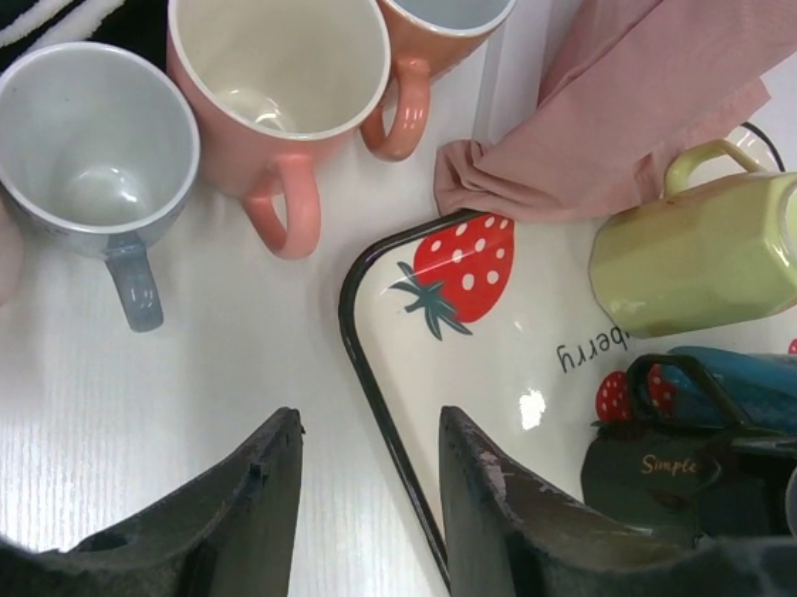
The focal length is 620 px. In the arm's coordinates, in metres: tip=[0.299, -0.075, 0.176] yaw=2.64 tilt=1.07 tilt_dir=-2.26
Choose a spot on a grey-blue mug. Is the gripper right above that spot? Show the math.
Grey-blue mug: at (88, 127)
Where the gripper would land: (261, 432)
Offset right in the picture ≈ -0.082 m
Offset up in the picture ≈ 0.125 m
Picture right, in the arm's axes = (cos(yaw), sin(yaw)) = (cos(2.64), sin(2.64)) = (-0.877, 0.481)
Picture up, in the arm's axes = (-sin(yaw), cos(yaw)) = (-0.481, -0.877)
Move = offset right × picture right + offset up × picture up = -0.082 × (-0.877, 0.481) + 0.125 × (-0.481, -0.877) = (0.012, -0.149) m
Target = tip + move = (0.299, -0.075) + (0.012, -0.149) = (0.311, -0.224) m
Length of the move = √(0.012² + (-0.149)²) = 0.149 m
Lined up (within 0.02 m)? 0.149 ≥ 0.02, so no
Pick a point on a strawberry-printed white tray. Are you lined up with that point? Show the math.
Strawberry-printed white tray: at (480, 333)
Where the gripper would land: (261, 432)
Offset right in the picture ≈ 0.122 m
Offset up in the picture ≈ 0.056 m
Picture right, in the arm's axes = (cos(yaw), sin(yaw)) = (cos(2.64), sin(2.64)) = (-0.877, 0.481)
Picture up, in the arm's axes = (-sin(yaw), cos(yaw)) = (-0.481, -0.877)
Move = offset right × picture right + offset up × picture up = 0.122 × (-0.877, 0.481) + 0.056 × (-0.481, -0.877) = (-0.134, 0.010) m
Target = tip + move = (0.299, -0.075) + (-0.134, 0.010) = (0.165, -0.065) m
Length of the move = √((-0.134)² + 0.010²) = 0.134 m
Lined up (within 0.02 m)? 0.134 ≥ 0.02, so no
